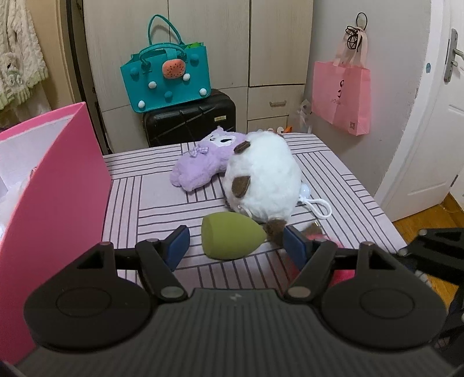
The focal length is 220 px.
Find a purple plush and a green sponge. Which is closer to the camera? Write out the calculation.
Purple plush: at (202, 163), depth ≈ 22.5 cm
Green sponge: at (230, 239), depth ≈ 16.3 cm
Compare the depths: 16.3 < 22.5
Closer to the camera: green sponge
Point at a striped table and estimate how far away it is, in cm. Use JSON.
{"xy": [163, 200], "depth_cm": 22.6}
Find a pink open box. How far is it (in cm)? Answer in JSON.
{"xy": [55, 185], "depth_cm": 11.3}
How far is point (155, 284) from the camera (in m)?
0.066
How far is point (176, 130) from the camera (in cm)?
74.7
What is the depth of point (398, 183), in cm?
72.4
